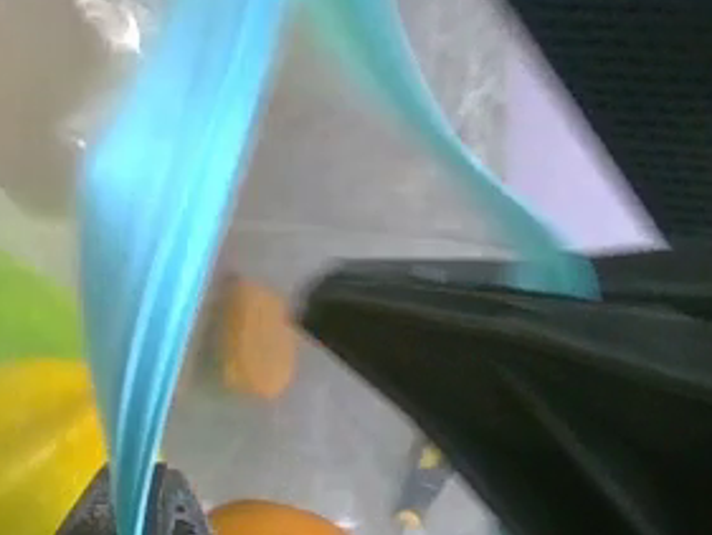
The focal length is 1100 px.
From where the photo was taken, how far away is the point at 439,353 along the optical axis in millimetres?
196

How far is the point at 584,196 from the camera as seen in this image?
3.216 feet

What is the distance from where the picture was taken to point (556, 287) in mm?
192

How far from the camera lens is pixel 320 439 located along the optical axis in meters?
0.646

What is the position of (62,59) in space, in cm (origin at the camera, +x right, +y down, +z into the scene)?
(-12.5, -8.8, 45.9)

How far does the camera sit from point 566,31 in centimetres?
23.7

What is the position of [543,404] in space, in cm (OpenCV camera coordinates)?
(3.1, 2.4, 19.3)

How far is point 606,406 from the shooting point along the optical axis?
0.192m

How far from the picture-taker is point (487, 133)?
0.977 m

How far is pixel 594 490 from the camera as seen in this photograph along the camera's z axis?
203 mm

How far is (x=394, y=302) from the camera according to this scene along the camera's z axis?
0.194 m

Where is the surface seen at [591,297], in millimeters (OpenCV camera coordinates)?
(38, 5, 189)
